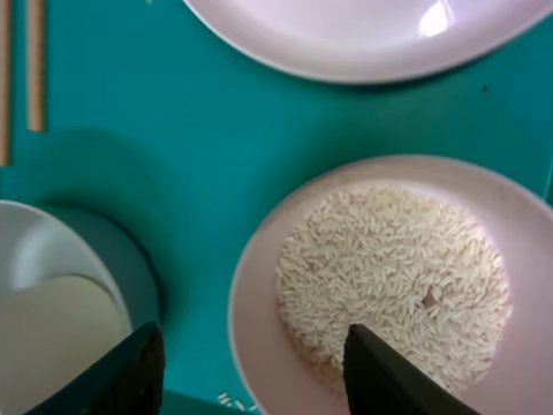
Input: Would a person carrying the large white plate at 339,40 over to the wooden chopstick at 39,42 have to move it toward the right or the left side of the photo?
Output: left
Input: To bring the wooden chopstick at 39,42 to the teal tray at 190,134, should the robot move it toward the left or the right side of the image?
Output: right
Input: Does the teal tray at 190,134 need to move down or up in the image so that it reaches the wooden chopstick at 39,42?
Output: up
Input: Judging by the image, which way, down or up, should the teal tray at 190,134 go to reach the large white plate at 339,40?
Output: up
Input: Hey, if I nudge the gripper 2 in forward, are the fingertips going to end up past the large white plate at 339,40? Write 1 for yes and 0 for no.
Output: 0
